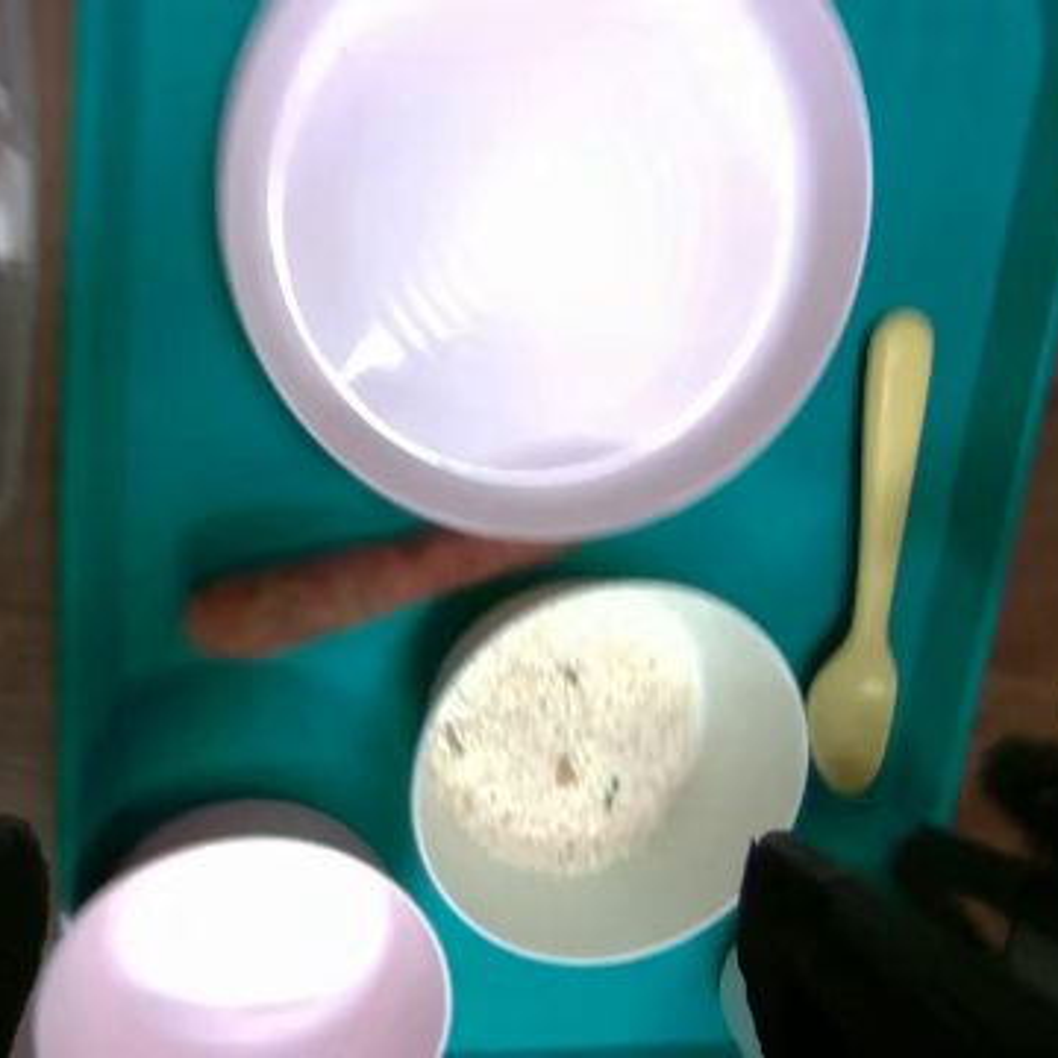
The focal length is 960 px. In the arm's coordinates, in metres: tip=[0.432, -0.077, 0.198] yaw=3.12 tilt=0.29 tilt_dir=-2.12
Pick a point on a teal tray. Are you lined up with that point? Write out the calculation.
Teal tray: at (207, 489)
Going straight down, the gripper lands at: (293, 505)
Error right in the picture ≈ -0.026 m
Error up in the picture ≈ 0.005 m
Picture right, in the arm's axes = (cos(yaw), sin(yaw)) = (cos(3.12), sin(3.12)) = (-1.000, 0.022)
Picture up, in the arm's axes = (-sin(yaw), cos(yaw)) = (-0.022, -1.000)
Move = error right × picture right + error up × picture up = -0.026 × (-1.000, 0.022) + 0.005 × (-0.022, -1.000) = (0.026, -0.006) m
Goal = tip + move = (0.432, -0.077) + (0.026, -0.006) = (0.458, -0.083) m
Distance to move = √(0.026² + (-0.006)²) = 0.027 m
Lined up (within 0.02 m)? 0.027 ≥ 0.02, so no
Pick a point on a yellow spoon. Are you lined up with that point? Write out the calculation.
Yellow spoon: at (853, 689)
Going straight down, the gripper lands at: (293, 505)
Error right in the picture ≈ 0.187 m
Error up in the picture ≈ -0.064 m
Picture right, in the arm's axes = (cos(yaw), sin(yaw)) = (cos(3.12), sin(3.12)) = (-1.000, 0.022)
Picture up, in the arm's axes = (-sin(yaw), cos(yaw)) = (-0.022, -1.000)
Move = error right × picture right + error up × picture up = 0.187 × (-1.000, 0.022) + (-0.064) × (-0.022, -1.000) = (-0.186, 0.068) m
Goal = tip + move = (0.432, -0.077) + (-0.186, 0.068) = (0.246, -0.009) m
Distance to move = √((-0.186)² + 0.068²) = 0.198 m
Lined up (within 0.02 m)? 0.198 ≥ 0.02, so no
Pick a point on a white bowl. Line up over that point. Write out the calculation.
White bowl: at (606, 915)
Going straight down, the gripper lands at: (293, 505)
Error right in the picture ≈ 0.101 m
Error up in the picture ≈ -0.137 m
Picture right, in the arm's axes = (cos(yaw), sin(yaw)) = (cos(3.12), sin(3.12)) = (-1.000, 0.022)
Picture up, in the arm's axes = (-sin(yaw), cos(yaw)) = (-0.022, -1.000)
Move = error right × picture right + error up × picture up = 0.101 × (-1.000, 0.022) + (-0.137) × (-0.022, -1.000) = (-0.098, 0.139) m
Goal = tip + move = (0.432, -0.077) + (-0.098, 0.139) = (0.334, 0.062) m
Distance to move = √((-0.098)² + 0.139²) = 0.170 m
Lined up before moving (within 0.02 m)? 0.170 ≥ 0.02, so no
